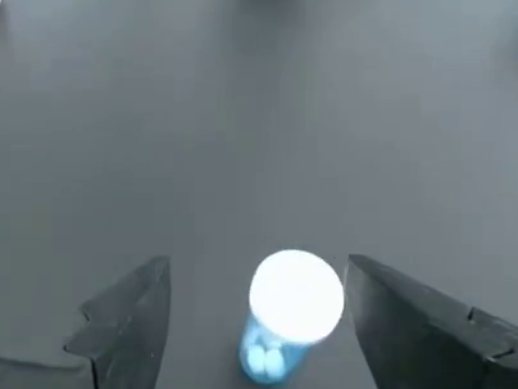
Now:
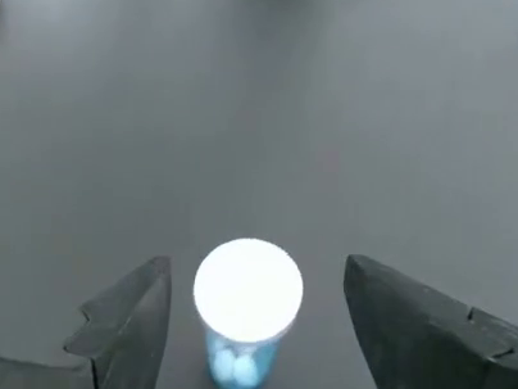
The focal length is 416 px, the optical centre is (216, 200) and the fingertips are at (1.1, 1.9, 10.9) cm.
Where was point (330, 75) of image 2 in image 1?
[326, 81]
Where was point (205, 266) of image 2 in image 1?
[259, 274]
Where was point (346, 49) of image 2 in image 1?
[339, 55]
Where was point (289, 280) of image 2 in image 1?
[330, 288]
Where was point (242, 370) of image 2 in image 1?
[271, 363]
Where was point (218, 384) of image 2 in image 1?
[251, 375]
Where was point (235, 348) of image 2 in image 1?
[264, 343]
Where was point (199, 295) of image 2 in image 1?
[256, 300]
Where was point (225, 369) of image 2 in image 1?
[257, 361]
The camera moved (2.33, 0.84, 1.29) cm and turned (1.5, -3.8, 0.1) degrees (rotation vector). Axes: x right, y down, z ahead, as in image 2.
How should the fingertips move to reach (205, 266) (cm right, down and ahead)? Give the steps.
Match in image 1: (259, 274)
Lens distortion: small
With the camera's turn undone = (259, 274) rotated by (-1.5, 3.8, -0.1) degrees = (288, 286)
Parallax in x = 288 − 205 = 83 px
Pixels from centre = 288 − 216 = 72 px
Depth = (focal length × move right − pixels from centre × move ahead) ÷ parallax = (416 × 2.33 − 72 × 1.29) ÷ 83 = (969.28 − 92.88) ÷ 83 = 876.4 ÷ 83 = 10.6 cm
Right of the camera = (x − centre x) × depth ÷ focal length = (205 − 216) × 10.6 ÷ 416 = -0.3 cm
Down from the camera = (y − centre y) × depth ÷ focal length = (266 − 200) × 10.6 ÷ 416 = 1.7 cm
Offset = (right, down, depth) − fingertips = (-0.3, 1.7, 10.6) − (1.1, 1.9, 10.9) = (-1.4, -0.2, -0.3) cm
Is that point where the fingertips would close? yes
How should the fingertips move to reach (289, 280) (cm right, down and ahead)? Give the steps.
Match in image 1: (330, 288)
Lens distortion: small
With the camera's turn undone = (330, 288) rotated by (-1.5, 3.8, -0.1) degrees = (361, 301)
Parallax in x = 361 − 289 = 72 px
Pixels from centre = 361 − 216 = 145 px
Depth = (focal length × move right − pixels from centre × move ahead) ÷ parallax = (416 × 2.33 − 145 × 1.29) ÷ 72 = (969.28 − 187.05) ÷ 72 = 782.23 ÷ 72 = 10.9 cm
Right of the camera = (x − centre x) × depth ÷ focal length = (289 − 216) × 10.9 ÷ 416 = 1.9 cm
Down from the camera = (y − centre y) × depth ÷ focal length = (280 − 200) × 10.9 ÷ 416 = 2.1 cm
Offset = (right, down, depth) − fingertips = (1.9, 2.1, 10.9) − (1.1, 1.9, 10.9) = (0.8, 0.2, 0.0) cm
Is that point where the fingertips would close? yes
